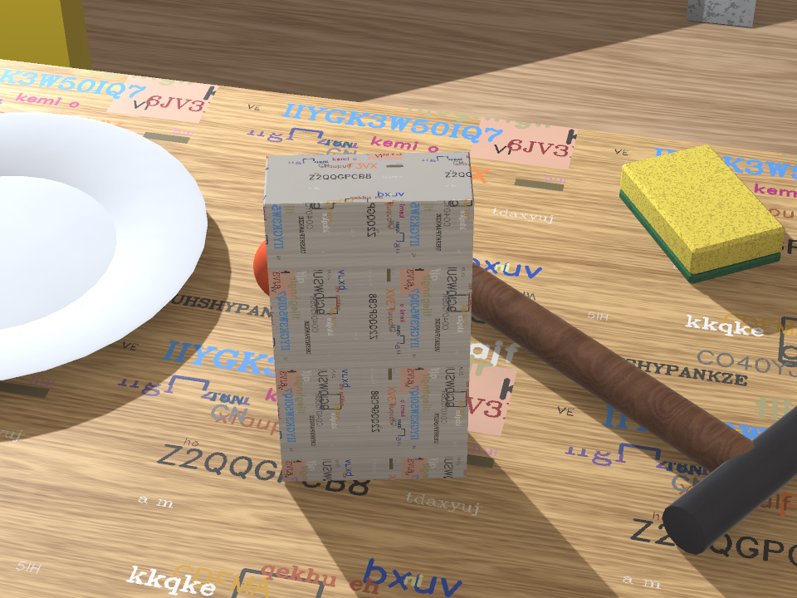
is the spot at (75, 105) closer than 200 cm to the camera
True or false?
true
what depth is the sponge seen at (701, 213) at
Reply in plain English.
About 97.8 cm from the camera.
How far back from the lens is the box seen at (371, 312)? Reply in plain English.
Around 78.0 cm.
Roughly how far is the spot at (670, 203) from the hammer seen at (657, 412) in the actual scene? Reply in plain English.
Straight line: 17.3 cm.
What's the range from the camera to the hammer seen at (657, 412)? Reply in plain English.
The camera is 85.7 cm from the hammer seen at (657, 412).
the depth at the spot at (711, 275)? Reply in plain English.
Close to 96.8 cm.
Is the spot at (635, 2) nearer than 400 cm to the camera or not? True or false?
true
